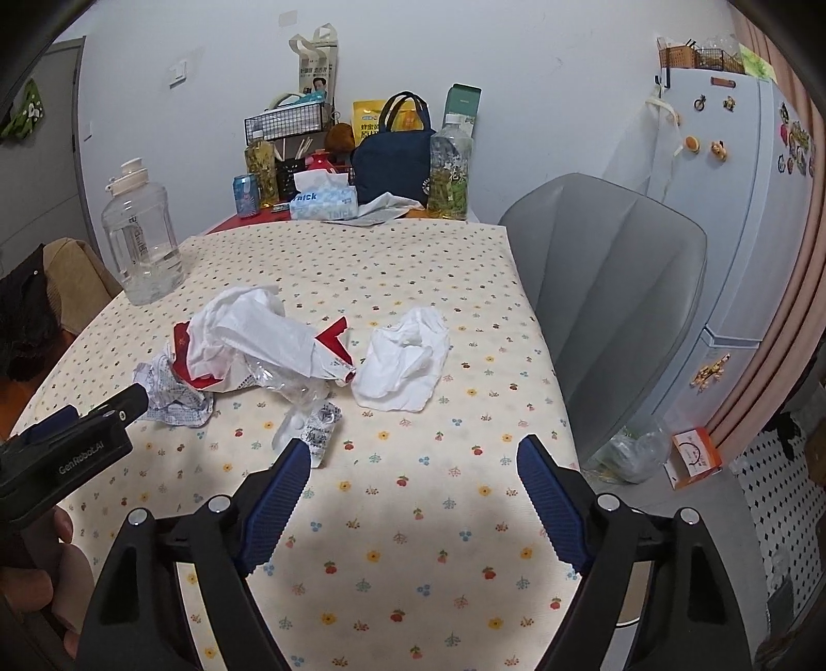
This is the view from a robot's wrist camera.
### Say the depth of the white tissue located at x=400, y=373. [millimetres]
243 mm.

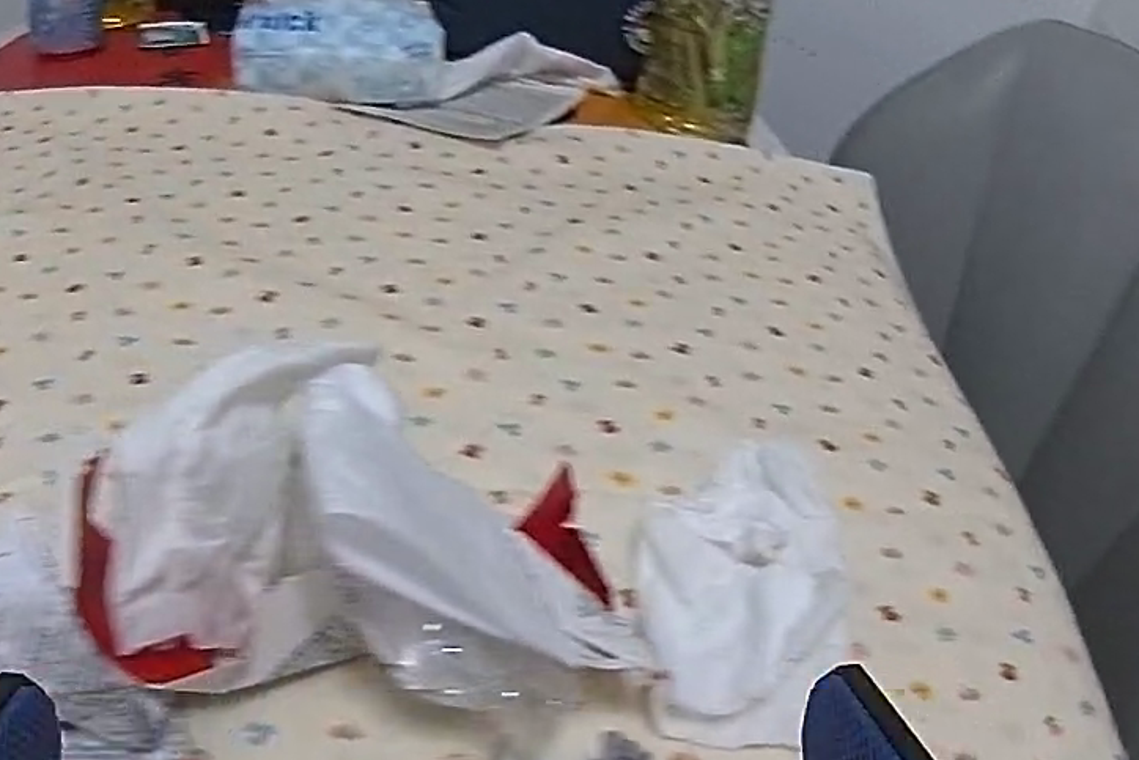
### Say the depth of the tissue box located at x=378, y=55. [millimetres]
598 mm.

